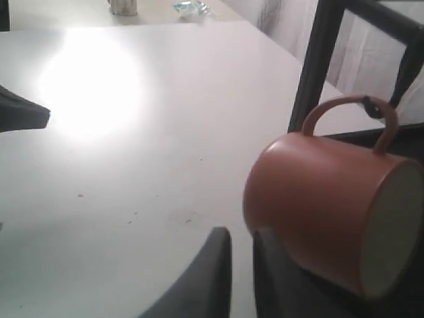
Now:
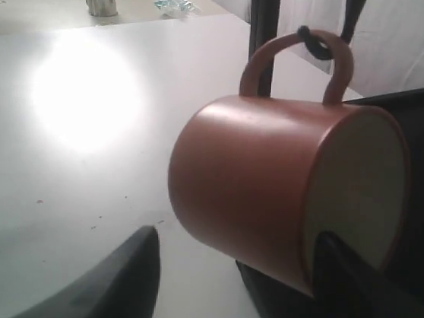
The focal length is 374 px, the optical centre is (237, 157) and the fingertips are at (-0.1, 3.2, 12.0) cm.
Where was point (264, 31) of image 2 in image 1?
[314, 84]
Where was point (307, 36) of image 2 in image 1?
[367, 103]
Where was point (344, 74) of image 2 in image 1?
[391, 132]
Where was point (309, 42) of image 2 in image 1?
[368, 106]
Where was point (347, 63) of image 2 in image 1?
[394, 123]
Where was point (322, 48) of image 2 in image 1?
[375, 110]
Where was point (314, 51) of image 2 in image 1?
[370, 112]
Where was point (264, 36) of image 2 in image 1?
[313, 86]
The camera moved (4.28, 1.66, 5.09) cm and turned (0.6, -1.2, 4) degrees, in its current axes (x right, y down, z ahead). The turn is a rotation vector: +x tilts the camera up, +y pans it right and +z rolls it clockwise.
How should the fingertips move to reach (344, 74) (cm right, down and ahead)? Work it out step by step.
Same point in image 1: (391, 132)
Lens distortion: small
With the camera's turn undone = (391, 132) rotated by (-0.6, 1.2, -4) degrees = (398, 125)
Parallax in x = 398 - 344 = 54 px
Pixels from centre = 398 - 237 = 161 px
Depth = (focal length * move right - pixels from centre * move ahead) / parallax = (374 * 4.28 - 161 * 5.09) / 54 = (1600.72 - 819.49) / 54 = 781.23 / 54 = 14.5 cm
Right of the camera = (x - centre x) * depth / focal length = (344 - 237) * 14.5 / 374 = 4.1 cm
Down from the camera = (y - centre y) * depth / focal length = (74 - 157) * 14.5 / 374 = -3.2 cm
From the fingertips = (right, down, depth) - fingertips = (4.1, -3.2, 14.5) - (-0.1, 3.2, 12.0) = (4.2, -6.4, 2.5) cm
Is that point where the fingertips would close? no
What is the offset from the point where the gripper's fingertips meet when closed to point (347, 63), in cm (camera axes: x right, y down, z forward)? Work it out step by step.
Same point in image 1: (394, 123)
Lens distortion: small
With the camera's turn undone = (394, 123) rotated by (-0.6, 1.2, -4) degrees = (400, 115)
Parallax in x = 400 - 347 = 53 px
Pixels from centre = 400 - 237 = 163 px
Depth = (focal length * move right - pixels from centre * move ahead) / parallax = (374 * 4.28 - 163 * 5.09) / 53 = (1600.72 - 829.67) / 53 = 771.05 / 53 = 14.5 cm
Right of the camera = (x - centre x) * depth / focal length = (347 - 237) * 14.5 / 374 = 4.3 cm
Down from the camera = (y - centre y) * depth / focal length = (63 - 157) * 14.5 / 374 = -3.6 cm
From the fingertips = (right, down, depth) - fingertips = (4.3, -3.6, 14.5) - (-0.1, 3.2, 12.0) = (4.4, -6.8, 2.5) cm
Is that point where the fingertips would close? no
